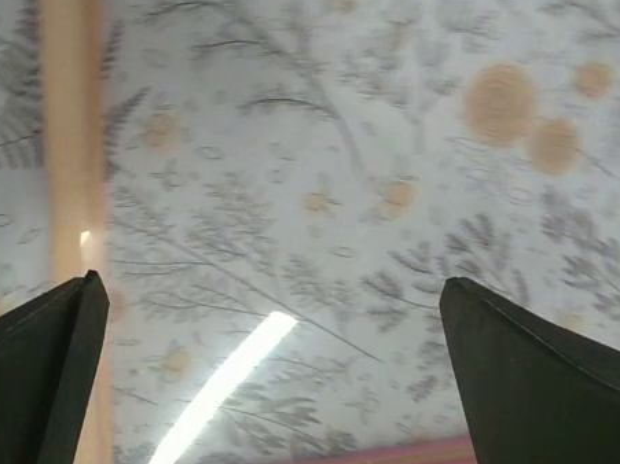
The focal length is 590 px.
distance camera to point column 234, row 286:
0.273 meters.
viewer distance to point column 353, row 118:
0.269 meters.
depth reading for point column 81, row 105:
0.224 meters.
proximity winner point column 216, row 33 vs point column 433, row 420:
Point column 216, row 33.
